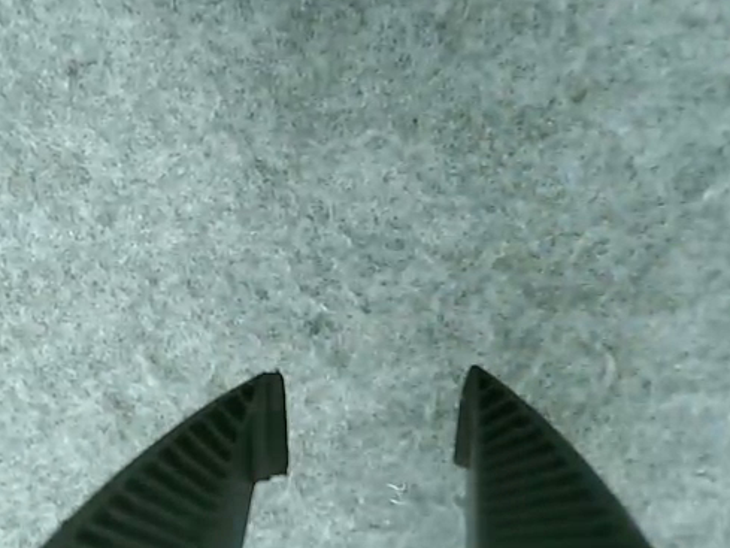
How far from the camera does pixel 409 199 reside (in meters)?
0.177

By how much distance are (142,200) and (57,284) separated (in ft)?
0.112

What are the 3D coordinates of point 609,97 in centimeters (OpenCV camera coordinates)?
(6.0, -4.3, 17.1)

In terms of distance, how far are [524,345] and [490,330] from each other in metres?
0.011

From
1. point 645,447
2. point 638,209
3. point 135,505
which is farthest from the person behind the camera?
point 645,447

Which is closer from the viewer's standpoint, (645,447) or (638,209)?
(638,209)

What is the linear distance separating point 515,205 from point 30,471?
0.161 metres

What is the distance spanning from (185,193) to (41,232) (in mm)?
40

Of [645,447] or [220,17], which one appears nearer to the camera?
[220,17]

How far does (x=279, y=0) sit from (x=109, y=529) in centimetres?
12.2

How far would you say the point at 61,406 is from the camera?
192 mm

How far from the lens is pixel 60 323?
0.183 metres

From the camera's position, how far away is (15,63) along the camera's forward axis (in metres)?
0.159

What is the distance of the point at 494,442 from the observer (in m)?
0.109

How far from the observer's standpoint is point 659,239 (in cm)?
18.5

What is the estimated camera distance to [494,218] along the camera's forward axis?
0.180 metres

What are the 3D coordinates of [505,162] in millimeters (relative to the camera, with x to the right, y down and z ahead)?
(36, -29, 175)

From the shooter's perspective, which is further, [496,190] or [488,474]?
[496,190]

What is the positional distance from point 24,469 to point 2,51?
0.120 meters

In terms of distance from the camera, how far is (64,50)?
0.159 metres

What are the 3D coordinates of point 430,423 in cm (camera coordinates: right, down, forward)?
(1.9, 4.4, 20.1)

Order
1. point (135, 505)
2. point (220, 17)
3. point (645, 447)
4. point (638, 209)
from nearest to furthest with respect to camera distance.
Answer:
point (135, 505)
point (220, 17)
point (638, 209)
point (645, 447)

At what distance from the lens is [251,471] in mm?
117
